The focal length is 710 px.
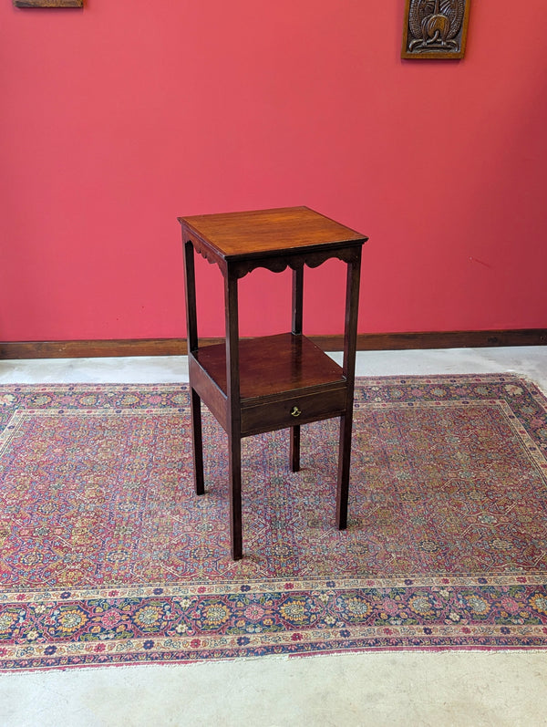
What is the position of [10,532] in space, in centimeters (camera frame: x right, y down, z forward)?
(-96, 62, 261)

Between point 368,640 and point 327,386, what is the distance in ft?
2.61

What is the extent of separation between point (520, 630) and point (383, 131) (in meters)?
2.52

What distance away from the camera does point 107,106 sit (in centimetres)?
353

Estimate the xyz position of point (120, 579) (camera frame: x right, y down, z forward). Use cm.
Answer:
(-51, 72, 238)

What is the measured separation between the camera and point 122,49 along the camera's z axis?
11.3 feet

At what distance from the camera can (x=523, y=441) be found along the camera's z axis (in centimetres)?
318

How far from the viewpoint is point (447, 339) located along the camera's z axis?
411 cm

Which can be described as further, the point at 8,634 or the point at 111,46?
the point at 111,46

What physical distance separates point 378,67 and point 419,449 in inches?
75.4

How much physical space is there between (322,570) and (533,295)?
2.38 meters

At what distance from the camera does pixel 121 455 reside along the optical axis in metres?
3.07

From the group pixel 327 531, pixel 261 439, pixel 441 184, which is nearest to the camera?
pixel 327 531

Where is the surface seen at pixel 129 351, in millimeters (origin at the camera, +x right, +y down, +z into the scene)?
(-808, -67, 4000)

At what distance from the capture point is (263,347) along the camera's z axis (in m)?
2.61

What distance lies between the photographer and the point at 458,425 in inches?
130

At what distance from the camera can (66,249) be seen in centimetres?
378

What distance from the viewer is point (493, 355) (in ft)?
13.3

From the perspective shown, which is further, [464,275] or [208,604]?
[464,275]

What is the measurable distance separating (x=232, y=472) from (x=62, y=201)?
80.4 inches

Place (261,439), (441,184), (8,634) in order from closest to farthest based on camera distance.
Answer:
(8,634) → (261,439) → (441,184)

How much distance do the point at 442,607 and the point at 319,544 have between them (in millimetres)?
490

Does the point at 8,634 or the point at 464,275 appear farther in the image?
the point at 464,275
